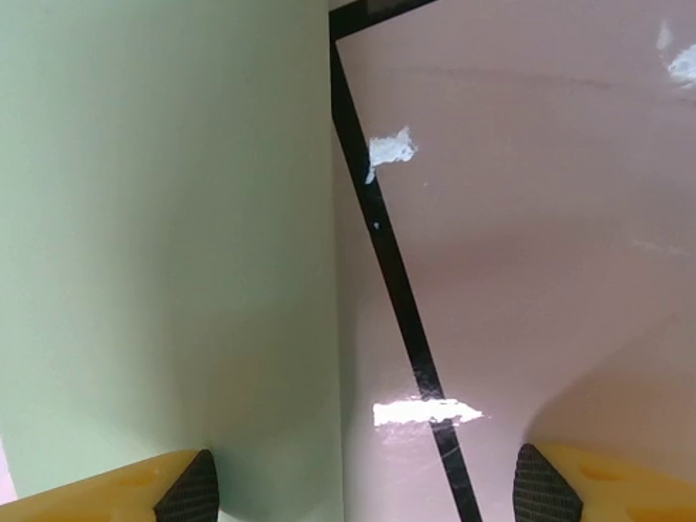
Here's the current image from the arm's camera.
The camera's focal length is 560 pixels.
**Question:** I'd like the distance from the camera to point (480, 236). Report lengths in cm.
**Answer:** About 8.4 centimeters

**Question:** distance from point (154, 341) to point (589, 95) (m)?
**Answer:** About 0.079 meters

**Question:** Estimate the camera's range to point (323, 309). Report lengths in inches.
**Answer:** About 3.5 inches

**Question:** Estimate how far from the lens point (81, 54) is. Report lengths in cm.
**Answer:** About 8.7 centimeters

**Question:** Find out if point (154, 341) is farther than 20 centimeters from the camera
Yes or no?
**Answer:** No

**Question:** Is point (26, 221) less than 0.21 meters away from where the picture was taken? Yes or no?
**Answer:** Yes

